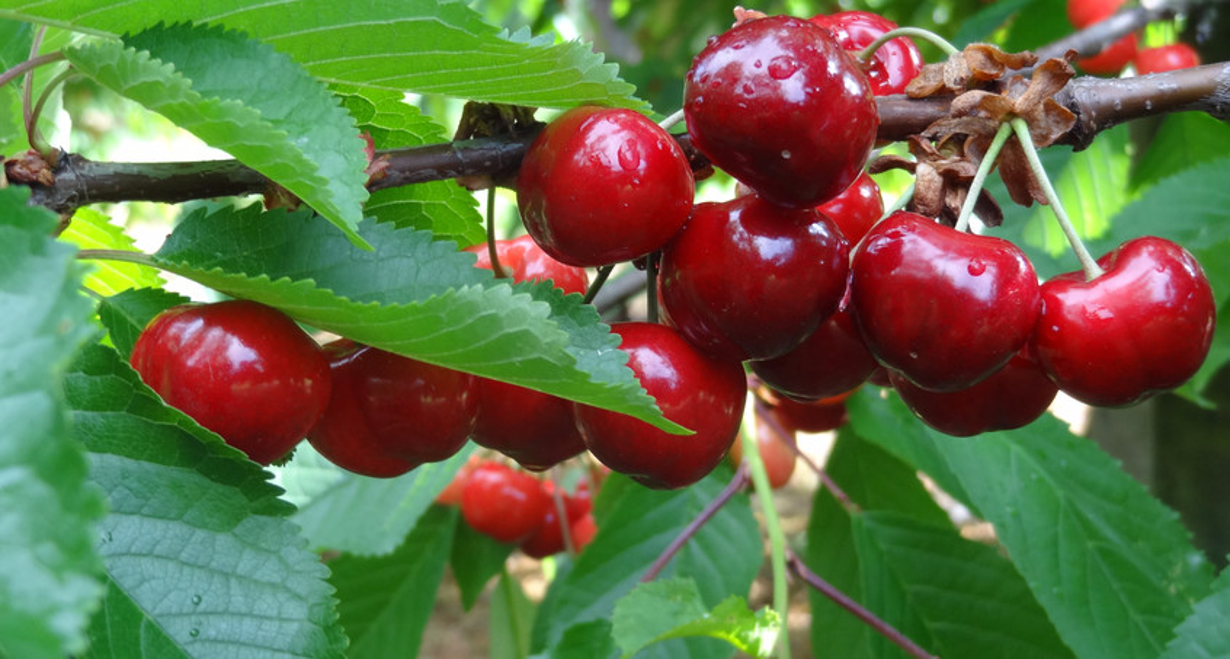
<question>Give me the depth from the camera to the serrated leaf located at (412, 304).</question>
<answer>17.9 centimetres</answer>
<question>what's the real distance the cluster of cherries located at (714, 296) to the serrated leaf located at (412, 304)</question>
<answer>4.3 centimetres</answer>
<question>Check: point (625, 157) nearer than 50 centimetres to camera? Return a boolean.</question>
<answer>true</answer>
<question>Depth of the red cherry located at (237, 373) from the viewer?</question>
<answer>19.7 centimetres</answer>
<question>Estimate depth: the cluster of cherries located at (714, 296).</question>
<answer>20.3 centimetres</answer>
